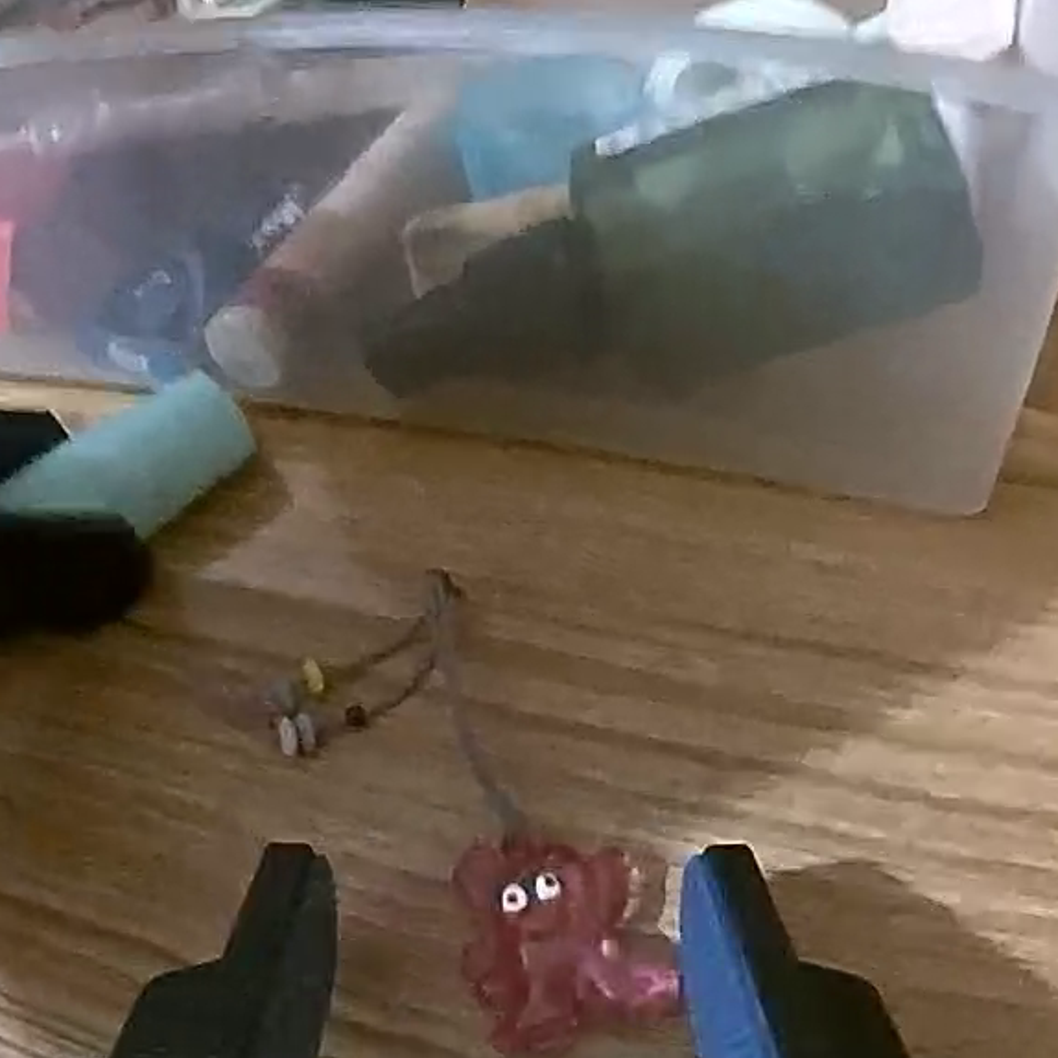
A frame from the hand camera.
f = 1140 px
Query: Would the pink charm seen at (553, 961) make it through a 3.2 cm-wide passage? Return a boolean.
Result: True
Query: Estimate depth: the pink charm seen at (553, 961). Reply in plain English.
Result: Along the camera's viewing axis, the pink charm seen at (553, 961) is 12.7 cm out.
